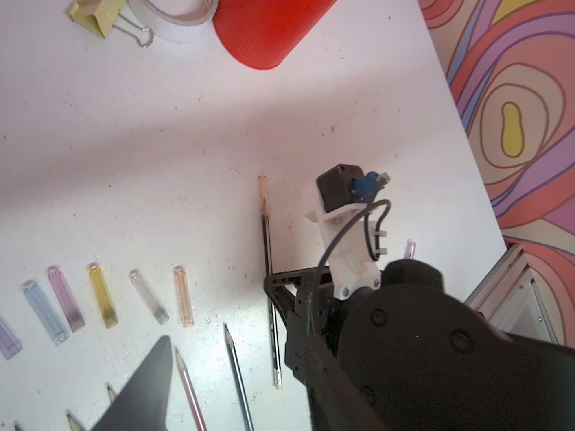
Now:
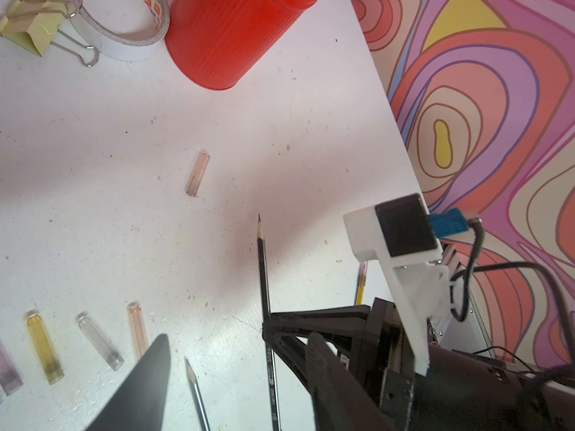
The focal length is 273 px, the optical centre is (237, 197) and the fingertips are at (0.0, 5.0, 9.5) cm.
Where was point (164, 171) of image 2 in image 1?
[209, 146]
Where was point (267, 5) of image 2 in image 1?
out of view
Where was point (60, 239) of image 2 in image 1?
[117, 203]
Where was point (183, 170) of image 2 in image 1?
[227, 146]
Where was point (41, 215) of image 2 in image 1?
[102, 180]
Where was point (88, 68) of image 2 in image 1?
[143, 48]
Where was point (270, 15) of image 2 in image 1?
out of view
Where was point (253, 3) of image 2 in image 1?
out of view
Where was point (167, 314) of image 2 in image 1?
[209, 280]
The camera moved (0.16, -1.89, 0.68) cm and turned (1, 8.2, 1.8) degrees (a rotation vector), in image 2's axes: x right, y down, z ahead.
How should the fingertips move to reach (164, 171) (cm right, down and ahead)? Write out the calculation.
In image 1: (209, 146)
Lens distortion: small, but non-square pixels can throw off triangulation
Depth by eye ≈ 27.6 cm
Right of the camera ≈ -7.4 cm
Down from the camera ≈ -2.4 cm
From the fingertips = (right, down, depth) − fingertips = (-7.4, -2.4, 27.6) − (0.0, 5.0, 9.5) = (-7.4, -7.4, 18.1) cm
Would the fingertips close on that exact spot? no
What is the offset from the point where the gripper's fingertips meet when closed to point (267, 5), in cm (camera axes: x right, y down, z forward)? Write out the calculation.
In image 1: out of view, so can't triangulate
Depth by eye ≈ 21.3 cm
Right of the camera ≈ 2.3 cm
Down from the camera ≈ -14.0 cm
From the fingertips = (right, down, depth) − fingertips = (2.3, -14.0, 21.3) − (0.0, 5.0, 9.5) = (2.3, -19.0, 11.8) cm
Would the fingertips close on that exact spot? no
